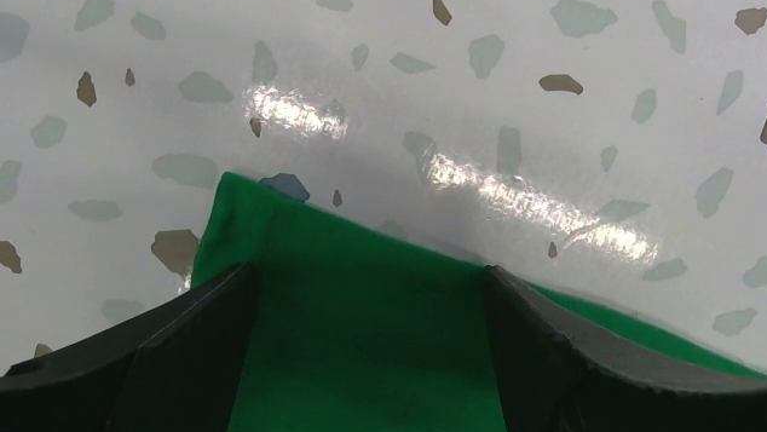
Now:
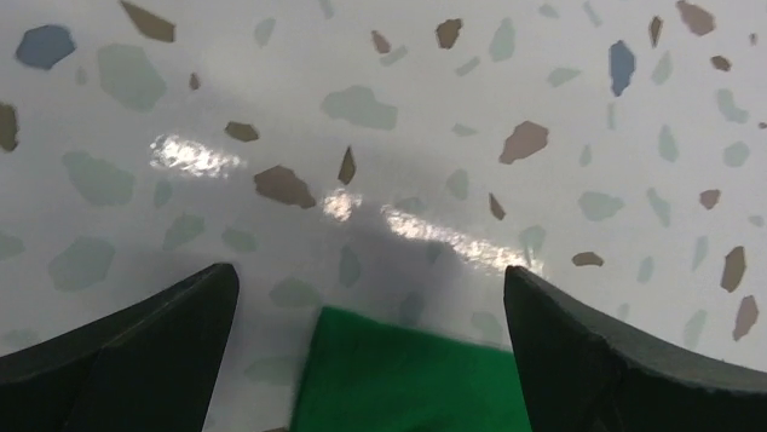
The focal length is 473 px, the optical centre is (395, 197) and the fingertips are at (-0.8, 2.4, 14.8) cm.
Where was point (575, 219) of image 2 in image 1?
[546, 32]
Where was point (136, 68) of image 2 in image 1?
out of view
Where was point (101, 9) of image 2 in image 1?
out of view
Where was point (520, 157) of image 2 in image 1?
out of view
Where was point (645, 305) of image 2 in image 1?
[640, 151]
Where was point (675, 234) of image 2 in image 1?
[694, 63]
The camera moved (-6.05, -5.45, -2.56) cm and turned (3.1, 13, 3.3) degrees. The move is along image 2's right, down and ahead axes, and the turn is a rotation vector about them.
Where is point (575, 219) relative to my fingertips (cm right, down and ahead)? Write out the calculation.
In image 1: (546, 32)
Lens distortion: small
With the camera's turn undone = (546, 32) rotated by (-3.1, -13, -3.3) degrees = (424, 62)
Disparity in y = 62 - 219 = -157 px
Pixels from centre = 62 - 197 = -135 px
Depth = (focal length · move down - pixels from centre · move ahead) / disparity = (473 · (-5.45) - (-135) · (-2.56)) / (-157) = (-2577.85 - 345.6) / (-157) = -2923.45 / (-157) = 18.6 cm
Right of the camera = (x - centre x) · depth / focal length = (575 - 395) · 18.6 / 473 = 7.1 cm
Down from the camera = (y - centre y) · depth / focal length = (219 - 197) · 18.6 / 473 = 0.9 cm
From the fingertips = (right, down, depth) - fingertips = (7.1, 0.9, 18.6) - (-0.8, 2.4, 14.8) = (7.9, -1.5, 3.8) cm
Between the fingers? no
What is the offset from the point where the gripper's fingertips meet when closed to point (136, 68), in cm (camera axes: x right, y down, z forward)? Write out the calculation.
In image 1: out of view, so can't triangulate
Depth by eye ≈ 14.4 cm
Right of the camera = (x - centre x) · depth / focal length = (136 - 395) · 14.4 / 473 = -7.9 cm
Down from the camera = (y - centre y) · depth / focal length = (68 - 197) · 14.4 / 473 = -3.9 cm
From the fingertips = (right, down, depth) - fingertips = (-7.9, -3.9, 14.4) - (-0.8, 2.4, 14.8) = (-7.1, -6.3, -0.4) cm
Between the fingers? no
